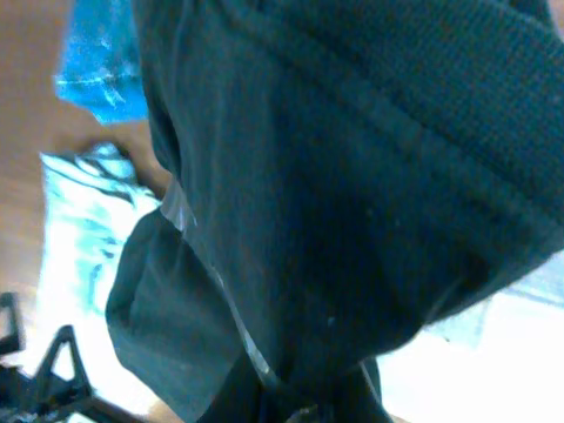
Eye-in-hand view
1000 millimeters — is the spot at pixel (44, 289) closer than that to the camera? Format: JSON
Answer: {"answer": true}
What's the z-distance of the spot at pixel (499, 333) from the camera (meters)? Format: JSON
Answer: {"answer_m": 0.376}
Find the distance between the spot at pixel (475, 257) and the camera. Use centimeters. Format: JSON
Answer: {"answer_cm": 7.8}
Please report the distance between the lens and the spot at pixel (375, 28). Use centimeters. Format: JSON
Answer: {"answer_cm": 7.9}
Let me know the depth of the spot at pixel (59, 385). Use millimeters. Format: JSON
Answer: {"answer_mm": 361}
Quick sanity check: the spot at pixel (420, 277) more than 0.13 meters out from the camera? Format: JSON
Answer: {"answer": false}
